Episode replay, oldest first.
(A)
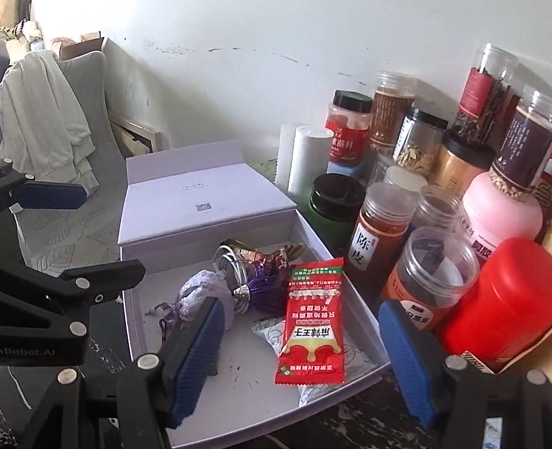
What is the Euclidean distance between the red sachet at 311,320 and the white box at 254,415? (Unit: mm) The white box at 254,415 lies at a distance from the red sachet at 311,320 of about 112 mm.
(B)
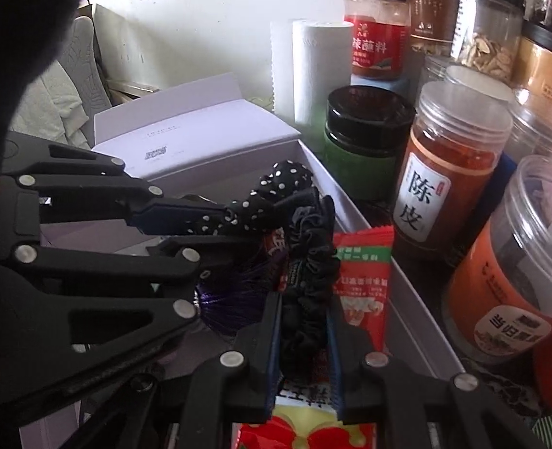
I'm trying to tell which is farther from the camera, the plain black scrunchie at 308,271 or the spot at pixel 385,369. Of the pair the plain black scrunchie at 308,271 and the spot at pixel 385,369, the one farther out is the plain black scrunchie at 308,271.
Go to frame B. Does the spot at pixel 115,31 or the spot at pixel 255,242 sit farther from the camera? Comparing how far the spot at pixel 115,31 and the spot at pixel 255,242 are from the camera, the farther is the spot at pixel 115,31.
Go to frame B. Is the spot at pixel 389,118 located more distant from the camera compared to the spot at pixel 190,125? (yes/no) no
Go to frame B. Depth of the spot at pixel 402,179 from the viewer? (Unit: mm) The spot at pixel 402,179 lies at roughly 186 mm from the camera.
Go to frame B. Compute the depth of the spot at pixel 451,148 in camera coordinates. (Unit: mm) The spot at pixel 451,148 is at a depth of 141 mm.
